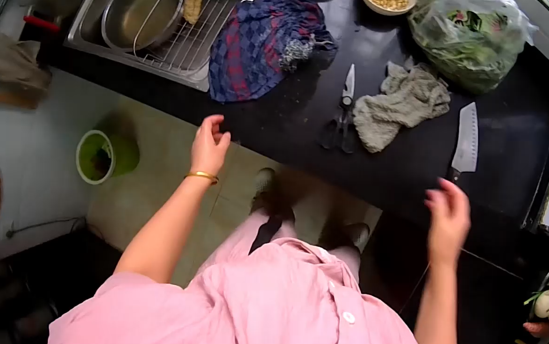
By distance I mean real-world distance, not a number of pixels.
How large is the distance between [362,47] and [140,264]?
1.717 metres

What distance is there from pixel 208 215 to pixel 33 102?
96.9 cm

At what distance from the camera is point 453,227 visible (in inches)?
14.84

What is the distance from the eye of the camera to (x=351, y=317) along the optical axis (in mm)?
236

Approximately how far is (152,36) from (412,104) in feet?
2.263

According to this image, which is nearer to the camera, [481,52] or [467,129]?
[481,52]

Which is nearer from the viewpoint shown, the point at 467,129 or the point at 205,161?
the point at 205,161

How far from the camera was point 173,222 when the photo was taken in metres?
0.391

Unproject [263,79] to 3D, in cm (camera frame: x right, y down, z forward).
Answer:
(-2.6, -20.2, 60.2)

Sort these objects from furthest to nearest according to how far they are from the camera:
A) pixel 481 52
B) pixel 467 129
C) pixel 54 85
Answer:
pixel 54 85 → pixel 467 129 → pixel 481 52

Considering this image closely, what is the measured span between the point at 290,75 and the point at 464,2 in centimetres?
39.5

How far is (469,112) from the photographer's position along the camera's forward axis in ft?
1.830

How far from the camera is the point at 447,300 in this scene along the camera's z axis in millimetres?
350

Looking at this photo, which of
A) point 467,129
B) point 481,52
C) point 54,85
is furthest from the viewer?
point 54,85

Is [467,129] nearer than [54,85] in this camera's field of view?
Yes

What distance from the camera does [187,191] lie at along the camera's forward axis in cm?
45.4

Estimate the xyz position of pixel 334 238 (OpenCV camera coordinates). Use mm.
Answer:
(274, 301, 1270)

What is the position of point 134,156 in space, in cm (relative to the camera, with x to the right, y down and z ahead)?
(-73.1, -8.5, 137.6)

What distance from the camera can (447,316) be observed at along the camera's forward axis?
13.41 inches

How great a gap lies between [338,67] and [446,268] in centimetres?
45.3

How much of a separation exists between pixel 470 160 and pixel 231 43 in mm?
615

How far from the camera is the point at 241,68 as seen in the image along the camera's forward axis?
0.604 m

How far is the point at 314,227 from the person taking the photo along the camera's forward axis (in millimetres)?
1301
